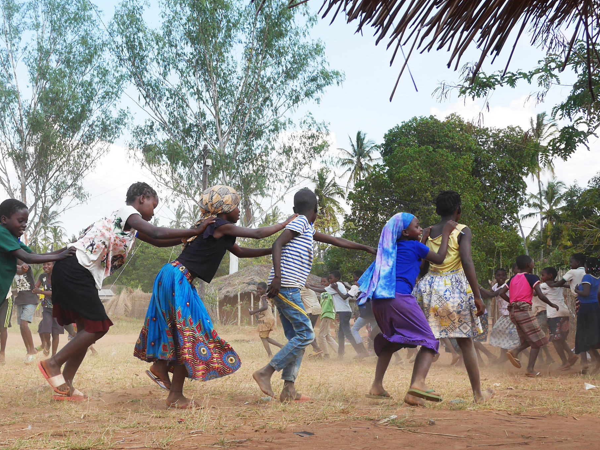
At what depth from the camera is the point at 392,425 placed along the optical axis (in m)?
4.06

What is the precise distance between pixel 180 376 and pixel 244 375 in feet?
9.38

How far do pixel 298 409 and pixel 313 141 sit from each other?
1970 centimetres

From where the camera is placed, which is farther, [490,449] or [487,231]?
[487,231]

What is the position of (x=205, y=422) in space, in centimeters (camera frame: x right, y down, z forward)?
(-62, 129, 398)

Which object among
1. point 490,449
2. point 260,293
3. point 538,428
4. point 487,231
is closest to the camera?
point 490,449

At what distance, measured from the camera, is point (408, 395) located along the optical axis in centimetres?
490

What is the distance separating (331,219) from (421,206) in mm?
18452

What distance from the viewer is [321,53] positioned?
23.0 metres

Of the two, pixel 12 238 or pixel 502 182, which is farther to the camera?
pixel 502 182

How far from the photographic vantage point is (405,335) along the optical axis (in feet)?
16.6

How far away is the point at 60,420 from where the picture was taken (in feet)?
13.7

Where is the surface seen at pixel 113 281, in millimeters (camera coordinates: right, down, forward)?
(-15869, 4775, 51731)

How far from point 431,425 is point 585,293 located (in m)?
5.46

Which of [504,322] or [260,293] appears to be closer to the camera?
[504,322]

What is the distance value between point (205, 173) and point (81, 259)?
1804cm

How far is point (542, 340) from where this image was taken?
336 inches

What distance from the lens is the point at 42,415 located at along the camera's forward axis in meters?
4.35

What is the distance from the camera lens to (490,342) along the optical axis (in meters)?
9.81

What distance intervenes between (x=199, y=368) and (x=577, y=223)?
7952mm

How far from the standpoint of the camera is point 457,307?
208 inches

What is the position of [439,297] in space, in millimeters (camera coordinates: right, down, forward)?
(1213, 629, 5377)

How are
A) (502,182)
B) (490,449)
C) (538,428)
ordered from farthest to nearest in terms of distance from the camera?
1. (502,182)
2. (538,428)
3. (490,449)
